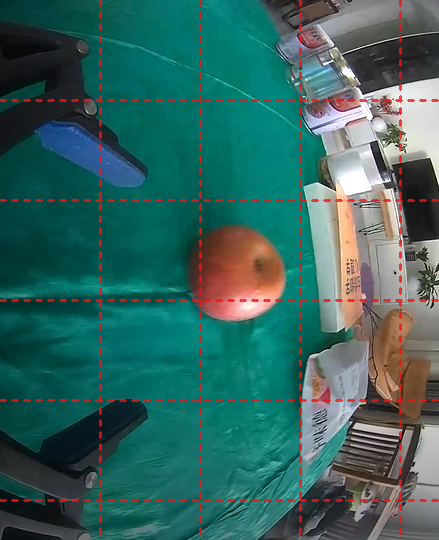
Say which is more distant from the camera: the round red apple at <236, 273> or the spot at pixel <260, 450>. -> the spot at pixel <260, 450>
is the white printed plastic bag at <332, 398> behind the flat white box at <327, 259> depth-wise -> no
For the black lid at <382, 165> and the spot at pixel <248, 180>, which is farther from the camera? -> the black lid at <382, 165>
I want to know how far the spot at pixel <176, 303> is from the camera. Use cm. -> about 17.4 centimetres
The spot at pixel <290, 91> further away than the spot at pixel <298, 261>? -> yes
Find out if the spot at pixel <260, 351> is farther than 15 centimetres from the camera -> yes
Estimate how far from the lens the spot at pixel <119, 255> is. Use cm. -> about 15.0 centimetres
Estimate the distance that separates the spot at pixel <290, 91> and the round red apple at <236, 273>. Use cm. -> about 42.0 centimetres
